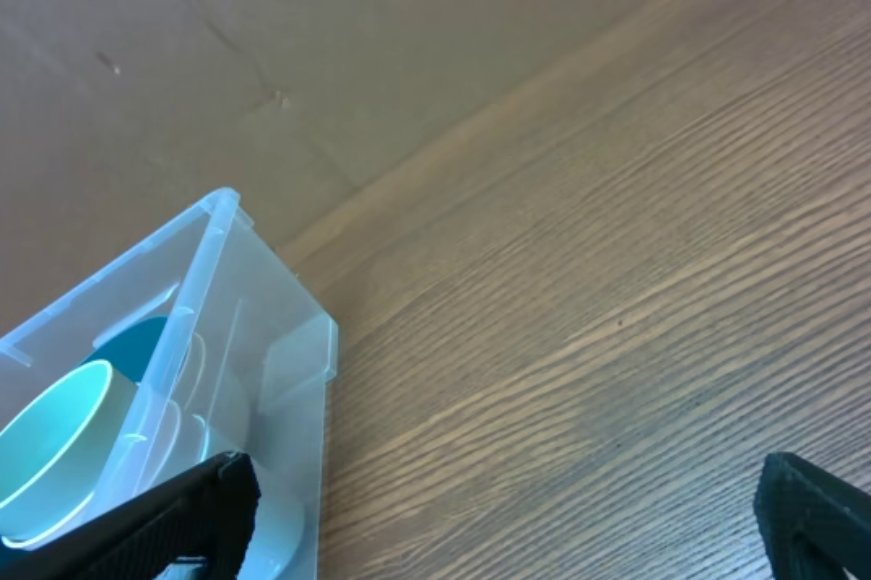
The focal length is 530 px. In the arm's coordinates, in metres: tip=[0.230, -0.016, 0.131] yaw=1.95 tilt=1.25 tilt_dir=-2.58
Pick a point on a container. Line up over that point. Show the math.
Container: at (202, 275)
Spot straight below the gripper: below the picture
Error right in the picture ≈ -0.192 m
Error up in the picture ≈ 0.161 m
Picture right, in the arm's axes = (cos(yaw), sin(yaw)) = (cos(1.95), sin(1.95)) = (-0.370, 0.929)
Picture up, in the arm's axes = (-sin(yaw), cos(yaw)) = (-0.929, -0.370)
Move = error right * picture right + error up * picture up = -0.192 * (-0.370, 0.929) + 0.161 * (-0.929, -0.370) = (-0.079, -0.238) m
New position = tip + move = (0.230, -0.016) + (-0.079, -0.238) = (0.151, -0.254) m
Distance to move = sqrt((-0.079)^2 + (-0.238)^2) = 0.251 m
Already lined up (within 0.02 m)? 0.251 >= 0.02, so no
